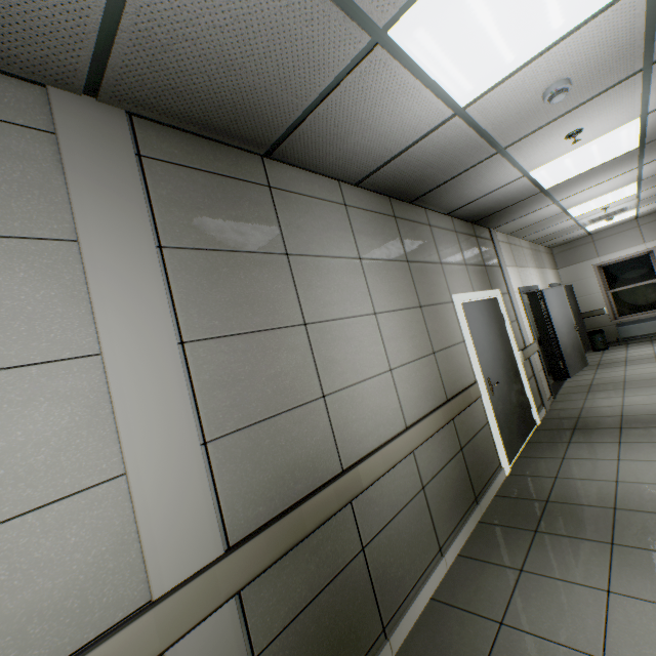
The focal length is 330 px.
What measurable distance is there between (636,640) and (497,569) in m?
0.82

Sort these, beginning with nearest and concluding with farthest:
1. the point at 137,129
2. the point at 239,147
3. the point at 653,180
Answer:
the point at 137,129 → the point at 239,147 → the point at 653,180

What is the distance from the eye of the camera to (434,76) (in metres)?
1.92

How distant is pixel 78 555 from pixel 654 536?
3.55m

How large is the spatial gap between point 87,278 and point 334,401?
1503 mm

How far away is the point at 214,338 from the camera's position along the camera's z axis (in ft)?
5.57

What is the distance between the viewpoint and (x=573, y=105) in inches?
102

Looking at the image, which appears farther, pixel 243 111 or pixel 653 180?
pixel 653 180

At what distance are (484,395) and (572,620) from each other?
220cm

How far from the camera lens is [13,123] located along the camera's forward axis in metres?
1.32

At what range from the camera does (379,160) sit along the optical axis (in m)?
2.67

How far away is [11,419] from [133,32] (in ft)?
4.97

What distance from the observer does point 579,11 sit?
5.70ft

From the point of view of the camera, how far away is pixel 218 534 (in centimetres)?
146

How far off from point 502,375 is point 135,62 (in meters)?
4.83

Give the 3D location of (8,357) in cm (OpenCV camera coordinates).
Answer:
(-112, 10, 115)

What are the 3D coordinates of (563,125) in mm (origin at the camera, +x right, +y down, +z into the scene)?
(2063, -1776, 2877)

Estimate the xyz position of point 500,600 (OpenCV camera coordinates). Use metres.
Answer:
(1.15, 1.82, 2.19)

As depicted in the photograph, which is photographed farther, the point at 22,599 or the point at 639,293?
the point at 639,293

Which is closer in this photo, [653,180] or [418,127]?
[418,127]

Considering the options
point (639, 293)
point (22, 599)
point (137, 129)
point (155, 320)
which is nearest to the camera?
point (22, 599)

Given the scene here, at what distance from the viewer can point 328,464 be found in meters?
2.03

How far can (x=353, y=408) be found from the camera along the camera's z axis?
2299mm
